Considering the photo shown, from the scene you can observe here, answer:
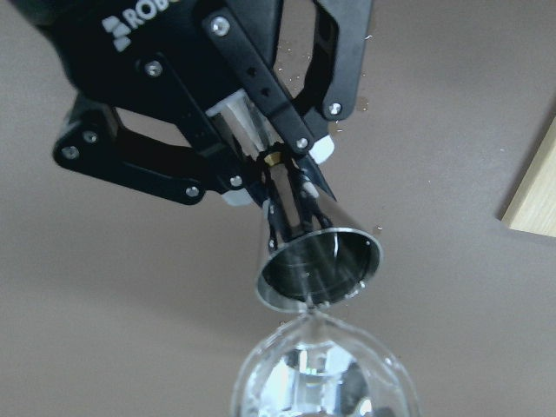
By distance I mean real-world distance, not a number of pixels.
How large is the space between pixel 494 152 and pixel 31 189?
1.555 feet

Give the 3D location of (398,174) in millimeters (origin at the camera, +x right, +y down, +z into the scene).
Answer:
(124, -34, 419)

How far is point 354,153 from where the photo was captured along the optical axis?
40.6 cm

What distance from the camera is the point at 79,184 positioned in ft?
1.333

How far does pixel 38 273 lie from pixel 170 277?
0.147 metres

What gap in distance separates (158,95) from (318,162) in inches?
2.87

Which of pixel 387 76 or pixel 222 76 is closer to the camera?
pixel 222 76

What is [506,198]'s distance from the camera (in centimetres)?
43.9

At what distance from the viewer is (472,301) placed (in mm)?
505

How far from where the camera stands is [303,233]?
135 mm

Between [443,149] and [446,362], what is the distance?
316mm

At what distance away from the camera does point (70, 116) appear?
0.491ft

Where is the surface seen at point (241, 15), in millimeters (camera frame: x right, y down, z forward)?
(-12, -62, 130)

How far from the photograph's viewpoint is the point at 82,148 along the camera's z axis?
0.485 feet

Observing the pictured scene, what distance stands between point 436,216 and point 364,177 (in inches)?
3.88

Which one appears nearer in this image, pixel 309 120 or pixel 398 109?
pixel 309 120

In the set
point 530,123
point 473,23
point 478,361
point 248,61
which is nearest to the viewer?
point 248,61

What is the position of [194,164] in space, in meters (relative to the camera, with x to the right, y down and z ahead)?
(-0.037, -0.018, 0.174)

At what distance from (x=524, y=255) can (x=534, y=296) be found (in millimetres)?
71

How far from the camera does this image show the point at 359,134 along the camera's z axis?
0.397 meters

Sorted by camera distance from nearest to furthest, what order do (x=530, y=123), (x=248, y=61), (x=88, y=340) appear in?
1. (x=248, y=61)
2. (x=530, y=123)
3. (x=88, y=340)

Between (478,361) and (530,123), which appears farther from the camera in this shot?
(478,361)

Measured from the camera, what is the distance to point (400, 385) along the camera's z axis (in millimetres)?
561
